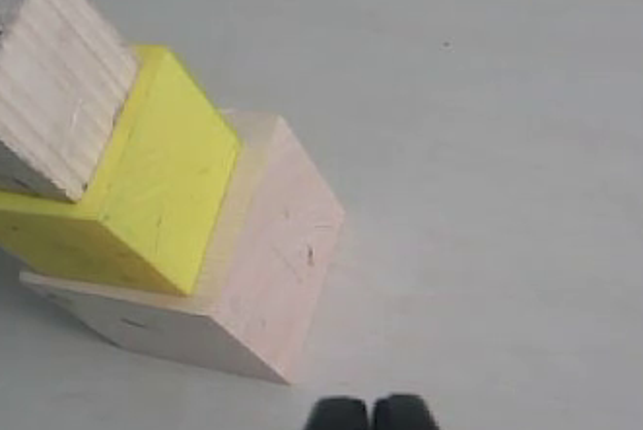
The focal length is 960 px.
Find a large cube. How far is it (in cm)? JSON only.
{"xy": [138, 228], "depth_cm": 29.1}
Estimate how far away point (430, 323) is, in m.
0.383
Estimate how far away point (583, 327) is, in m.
0.364
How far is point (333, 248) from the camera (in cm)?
40.9
